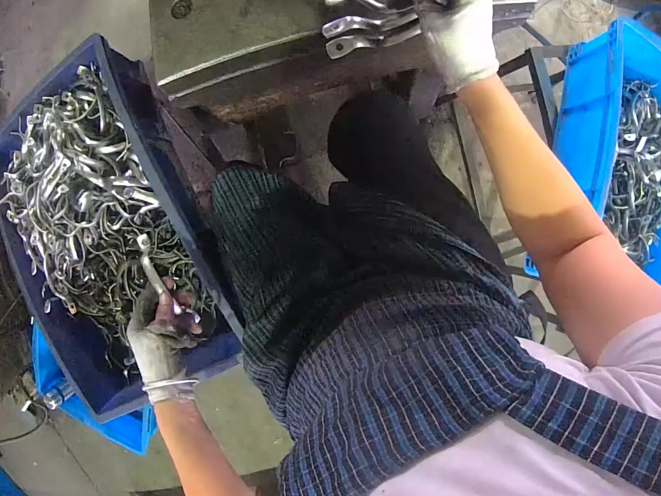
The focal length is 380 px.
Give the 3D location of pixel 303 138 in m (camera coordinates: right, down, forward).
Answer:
(-0.086, -0.313, 1.064)

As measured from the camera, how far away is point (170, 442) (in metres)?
0.327

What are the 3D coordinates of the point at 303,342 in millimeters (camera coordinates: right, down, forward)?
(-36, 113, 442)

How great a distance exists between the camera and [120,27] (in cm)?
92.6

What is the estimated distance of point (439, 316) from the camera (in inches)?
14.64

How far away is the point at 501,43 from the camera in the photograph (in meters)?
1.078

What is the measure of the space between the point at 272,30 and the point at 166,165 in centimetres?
34.0

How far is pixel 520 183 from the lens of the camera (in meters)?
0.290

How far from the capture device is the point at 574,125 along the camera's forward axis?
0.508 meters

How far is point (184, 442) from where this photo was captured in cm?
32.9

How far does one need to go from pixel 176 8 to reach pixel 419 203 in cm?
42.2

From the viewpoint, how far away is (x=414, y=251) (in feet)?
1.500

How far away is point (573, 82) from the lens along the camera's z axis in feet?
1.714

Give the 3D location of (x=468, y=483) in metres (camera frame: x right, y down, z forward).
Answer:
(0.067, 0.137, 0.171)

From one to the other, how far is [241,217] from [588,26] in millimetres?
1395
